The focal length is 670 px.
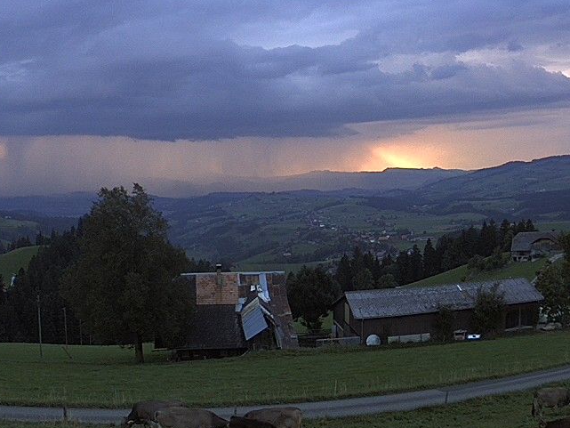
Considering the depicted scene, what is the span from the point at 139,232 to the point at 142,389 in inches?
796

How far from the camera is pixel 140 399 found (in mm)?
30344

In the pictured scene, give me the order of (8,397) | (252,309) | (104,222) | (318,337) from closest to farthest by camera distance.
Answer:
(8,397)
(104,222)
(252,309)
(318,337)

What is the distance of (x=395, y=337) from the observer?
63558mm

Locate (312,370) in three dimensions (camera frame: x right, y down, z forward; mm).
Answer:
(1594, 9750, 42514)

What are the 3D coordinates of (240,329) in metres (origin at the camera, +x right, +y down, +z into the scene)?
(-4.03, 10.23, 59.42)

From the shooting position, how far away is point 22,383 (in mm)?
37069

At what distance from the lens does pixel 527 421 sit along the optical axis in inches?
987

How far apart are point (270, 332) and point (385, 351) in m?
12.5

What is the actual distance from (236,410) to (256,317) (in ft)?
109

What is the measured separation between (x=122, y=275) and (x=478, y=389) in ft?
96.6

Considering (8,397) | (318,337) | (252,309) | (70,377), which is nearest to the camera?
(8,397)

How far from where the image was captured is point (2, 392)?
31477mm

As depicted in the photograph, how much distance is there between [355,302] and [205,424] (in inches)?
1830

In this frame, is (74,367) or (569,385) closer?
(569,385)

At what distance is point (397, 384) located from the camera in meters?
33.7

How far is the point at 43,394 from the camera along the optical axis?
32.2m

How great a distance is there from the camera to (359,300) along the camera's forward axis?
65438 mm

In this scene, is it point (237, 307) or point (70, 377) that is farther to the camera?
point (237, 307)

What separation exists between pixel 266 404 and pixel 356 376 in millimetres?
10593

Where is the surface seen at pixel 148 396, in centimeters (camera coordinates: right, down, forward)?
(-659, 876, 3182)

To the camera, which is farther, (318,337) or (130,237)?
(318,337)

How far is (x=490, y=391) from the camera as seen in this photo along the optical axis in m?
31.0
